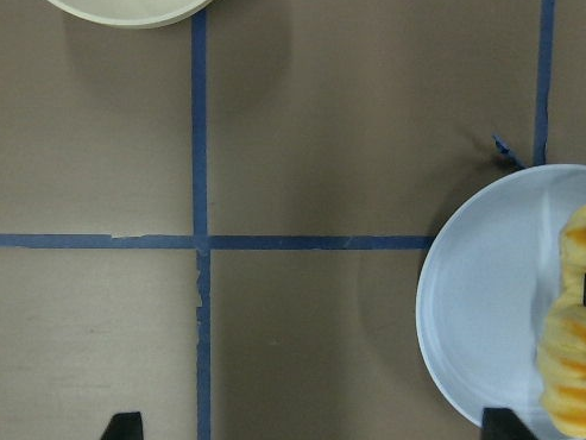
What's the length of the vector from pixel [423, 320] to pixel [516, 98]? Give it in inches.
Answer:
6.8 inches
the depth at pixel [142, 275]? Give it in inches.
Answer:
15.2 inches
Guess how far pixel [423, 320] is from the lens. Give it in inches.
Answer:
15.2 inches
